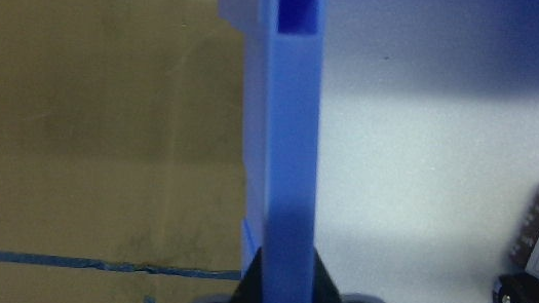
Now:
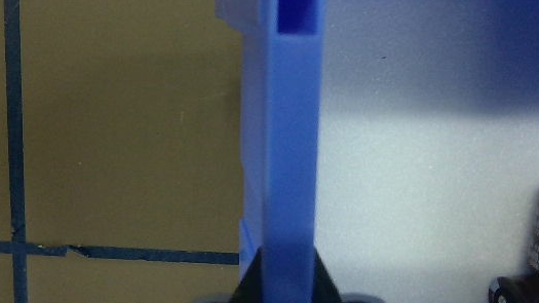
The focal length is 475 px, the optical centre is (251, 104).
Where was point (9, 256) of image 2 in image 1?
out of view
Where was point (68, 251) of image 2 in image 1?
out of view
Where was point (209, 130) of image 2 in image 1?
[34, 148]
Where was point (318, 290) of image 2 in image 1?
on the gripper
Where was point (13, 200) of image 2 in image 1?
out of view
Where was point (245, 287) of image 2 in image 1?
on the gripper
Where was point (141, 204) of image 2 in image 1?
out of view
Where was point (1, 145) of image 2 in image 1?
out of view
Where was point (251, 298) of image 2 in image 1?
on the gripper
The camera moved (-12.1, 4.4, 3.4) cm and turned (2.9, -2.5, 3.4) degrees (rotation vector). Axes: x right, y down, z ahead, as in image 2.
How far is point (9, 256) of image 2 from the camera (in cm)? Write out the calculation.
Match in image 1: out of view, so can't triangulate
Depth by eye ≈ 35.3 cm
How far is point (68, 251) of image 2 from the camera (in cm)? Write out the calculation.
Match in image 1: out of view, so can't triangulate
Depth by eye ≈ 35.5 cm
